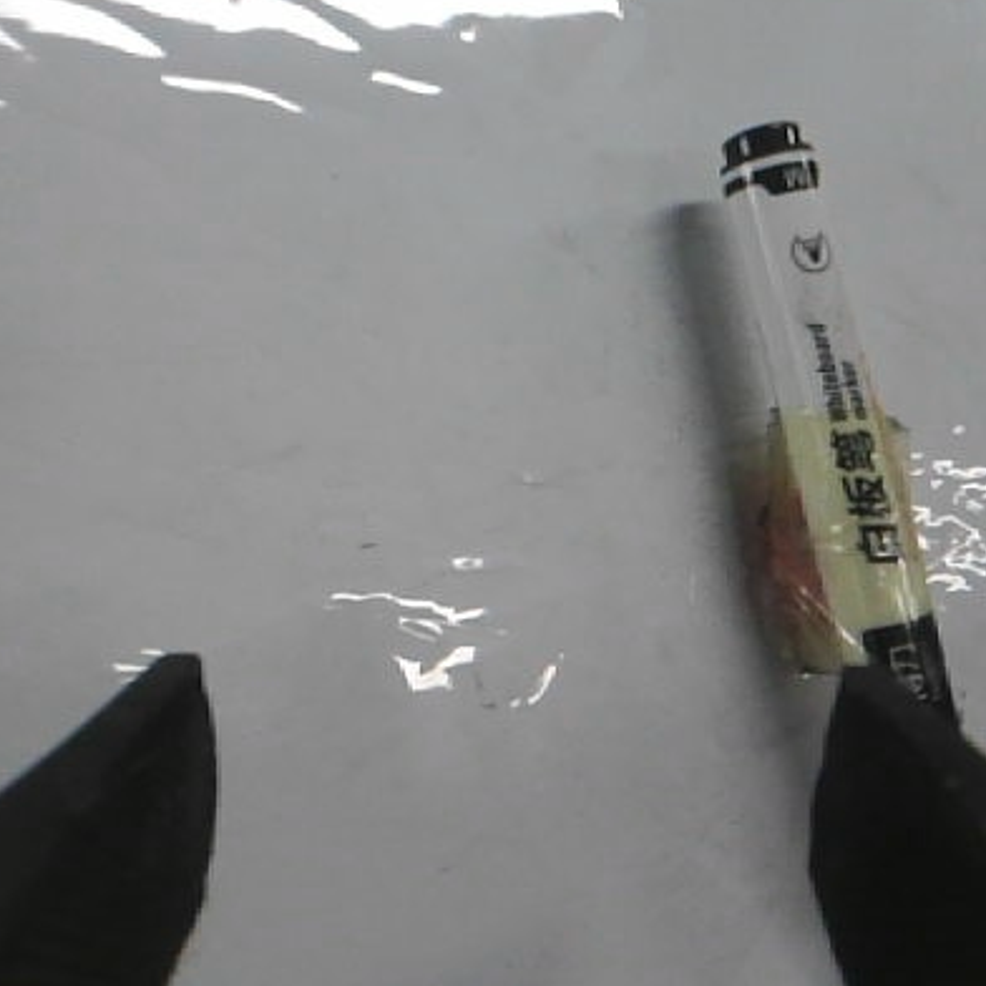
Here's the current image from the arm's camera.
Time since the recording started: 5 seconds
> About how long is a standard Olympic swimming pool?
An Olympic swimming pool is 50 metres long.
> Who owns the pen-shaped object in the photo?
The photo can't show who owns it.
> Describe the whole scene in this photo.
A whiteboard marker with black print and a yellowish band lies on a shiny grey surface, toward the right side. Two black gripper fingers reach in from the bottom corners, and bright reflections show on the surface.
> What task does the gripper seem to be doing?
Reaching to pick something up
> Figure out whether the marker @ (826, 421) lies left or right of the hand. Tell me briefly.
Easy: right.
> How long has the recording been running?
5 seconds
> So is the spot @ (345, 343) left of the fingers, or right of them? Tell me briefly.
Confirmed: left.
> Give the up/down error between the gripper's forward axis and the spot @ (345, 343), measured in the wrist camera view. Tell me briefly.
The spot @ (345, 343) is 10 mm up.
